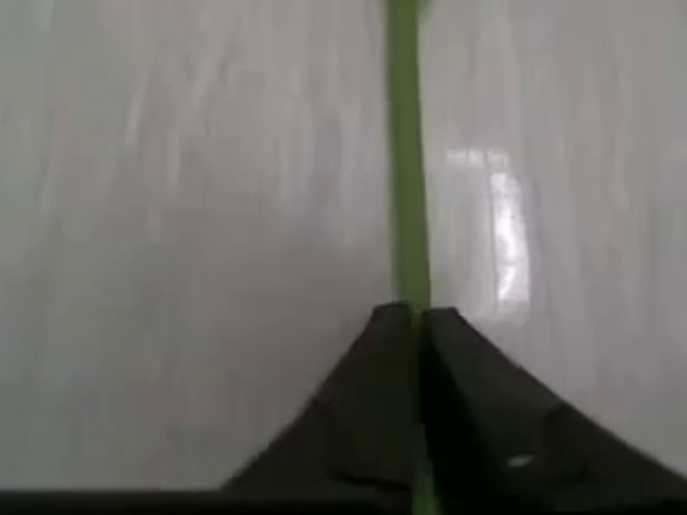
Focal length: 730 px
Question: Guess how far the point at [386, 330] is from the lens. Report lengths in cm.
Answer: Measured from the camera, the point at [386, 330] is 9.6 centimetres away.

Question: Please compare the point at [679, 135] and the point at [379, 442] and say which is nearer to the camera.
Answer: Of the point at [679, 135] and the point at [379, 442], the one in front from the camera's view is the point at [379, 442].

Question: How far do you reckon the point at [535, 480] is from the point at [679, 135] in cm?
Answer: The distance from the point at [535, 480] to the point at [679, 135] is 6.7 centimetres.

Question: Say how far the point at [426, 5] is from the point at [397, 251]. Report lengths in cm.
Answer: A straight line from the point at [426, 5] to the point at [397, 251] would be 3.9 centimetres long.

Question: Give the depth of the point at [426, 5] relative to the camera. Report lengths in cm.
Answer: Judging by eye, the point at [426, 5] is 11.2 centimetres from the camera.

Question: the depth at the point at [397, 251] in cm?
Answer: The point at [397, 251] has a depth from the camera of 11.1 centimetres.

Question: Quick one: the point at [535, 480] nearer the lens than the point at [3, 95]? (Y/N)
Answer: Y

